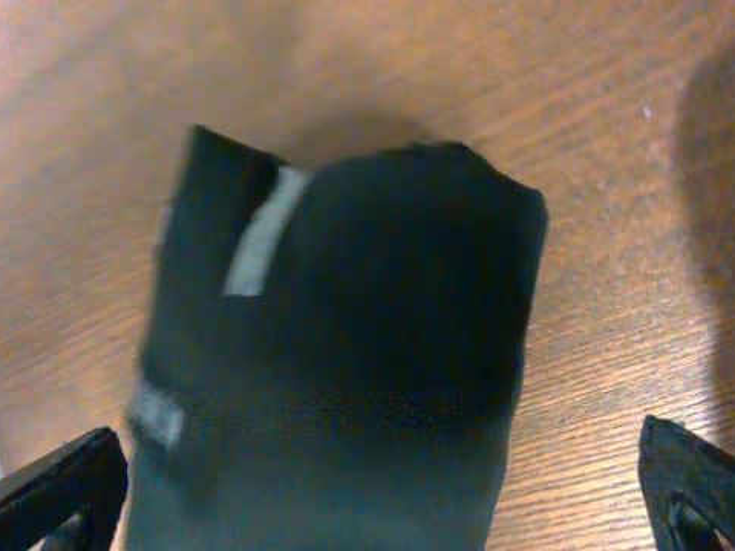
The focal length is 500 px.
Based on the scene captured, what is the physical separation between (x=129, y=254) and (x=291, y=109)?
0.320 feet

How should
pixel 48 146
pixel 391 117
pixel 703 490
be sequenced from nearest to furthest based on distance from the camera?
pixel 703 490
pixel 391 117
pixel 48 146

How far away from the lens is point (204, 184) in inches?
6.15

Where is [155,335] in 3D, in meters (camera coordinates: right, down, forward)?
(-0.068, 0.019, 0.158)

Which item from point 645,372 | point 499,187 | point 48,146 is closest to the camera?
point 499,187

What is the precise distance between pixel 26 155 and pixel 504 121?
0.743 ft

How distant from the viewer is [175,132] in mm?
213

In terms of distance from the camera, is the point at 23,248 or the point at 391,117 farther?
the point at 23,248

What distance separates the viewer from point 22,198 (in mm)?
241

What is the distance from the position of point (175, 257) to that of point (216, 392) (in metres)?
0.045

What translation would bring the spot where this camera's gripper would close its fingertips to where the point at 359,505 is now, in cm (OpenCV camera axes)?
(-0.1, 2.7, 3.8)

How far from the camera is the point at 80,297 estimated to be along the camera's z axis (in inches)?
8.96

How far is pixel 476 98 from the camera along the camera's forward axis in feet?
0.568

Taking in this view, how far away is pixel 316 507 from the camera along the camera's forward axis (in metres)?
0.135

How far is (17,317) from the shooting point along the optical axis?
0.240 meters

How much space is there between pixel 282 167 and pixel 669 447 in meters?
0.124

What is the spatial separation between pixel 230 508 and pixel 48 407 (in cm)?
14.4

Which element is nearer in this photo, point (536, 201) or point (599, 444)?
point (536, 201)

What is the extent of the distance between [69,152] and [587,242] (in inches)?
9.00

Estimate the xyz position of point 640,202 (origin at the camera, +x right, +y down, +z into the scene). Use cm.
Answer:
(8.6, -2.3, 15.7)

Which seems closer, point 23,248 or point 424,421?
point 424,421

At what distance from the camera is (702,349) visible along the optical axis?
0.493 feet

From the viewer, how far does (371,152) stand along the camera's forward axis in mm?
185

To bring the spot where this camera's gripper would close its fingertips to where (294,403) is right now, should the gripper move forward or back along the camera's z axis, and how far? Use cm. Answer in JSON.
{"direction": "forward", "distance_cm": 3.9}

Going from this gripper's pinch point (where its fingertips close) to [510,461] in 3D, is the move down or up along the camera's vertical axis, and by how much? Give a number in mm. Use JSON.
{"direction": "down", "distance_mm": 28}

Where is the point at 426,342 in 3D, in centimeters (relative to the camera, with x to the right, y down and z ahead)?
(1.5, 1.7, 12.8)

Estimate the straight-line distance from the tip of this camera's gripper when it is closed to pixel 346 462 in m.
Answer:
0.040
